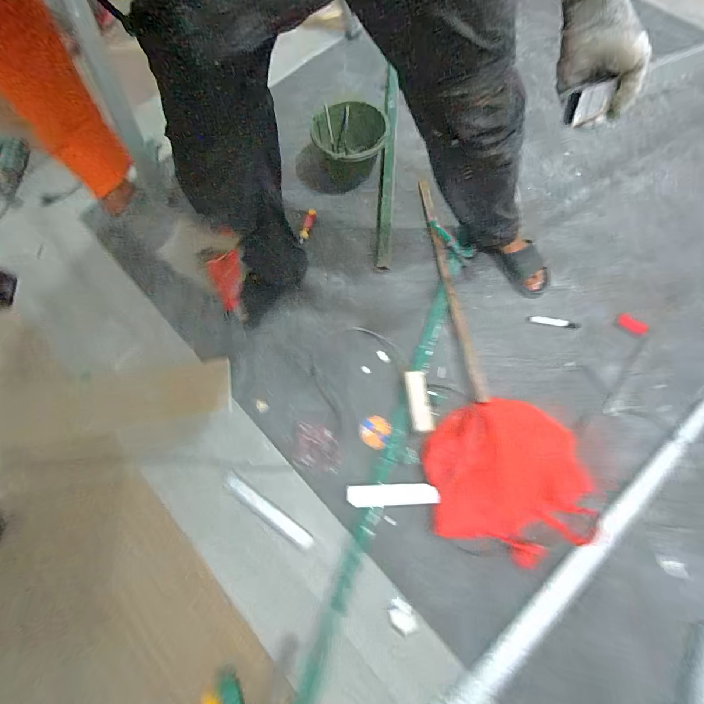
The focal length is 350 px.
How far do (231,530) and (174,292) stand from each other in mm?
744

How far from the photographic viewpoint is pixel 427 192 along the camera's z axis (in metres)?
1.226

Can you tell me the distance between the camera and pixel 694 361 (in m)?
1.052

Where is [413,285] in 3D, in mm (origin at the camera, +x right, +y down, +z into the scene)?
(198, -219, 1143)

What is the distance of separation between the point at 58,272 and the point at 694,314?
83.55 inches

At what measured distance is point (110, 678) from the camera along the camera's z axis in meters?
0.791

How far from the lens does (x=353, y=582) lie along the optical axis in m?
0.869

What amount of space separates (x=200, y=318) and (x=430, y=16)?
93.2 cm

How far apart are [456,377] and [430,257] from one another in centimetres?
42.1

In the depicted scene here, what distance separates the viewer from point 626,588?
931mm

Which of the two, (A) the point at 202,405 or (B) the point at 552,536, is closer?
(B) the point at 552,536

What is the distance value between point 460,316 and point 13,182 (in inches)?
63.42

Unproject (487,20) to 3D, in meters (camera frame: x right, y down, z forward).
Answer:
(0.196, -0.482, 0.493)

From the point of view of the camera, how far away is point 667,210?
1244mm

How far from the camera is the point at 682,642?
0.844 m

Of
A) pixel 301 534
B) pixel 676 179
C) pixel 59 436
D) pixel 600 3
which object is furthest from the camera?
pixel 676 179

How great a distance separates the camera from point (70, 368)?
3.732 ft

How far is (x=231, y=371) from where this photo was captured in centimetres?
104.2

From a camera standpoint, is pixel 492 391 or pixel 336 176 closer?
pixel 492 391

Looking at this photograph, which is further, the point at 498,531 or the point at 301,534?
the point at 301,534

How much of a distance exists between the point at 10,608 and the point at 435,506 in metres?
1.027

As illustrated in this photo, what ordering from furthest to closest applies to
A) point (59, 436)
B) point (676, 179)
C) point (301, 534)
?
point (676, 179) > point (59, 436) > point (301, 534)

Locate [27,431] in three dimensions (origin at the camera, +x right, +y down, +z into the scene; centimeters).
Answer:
(-92.9, 22.6, 98.7)
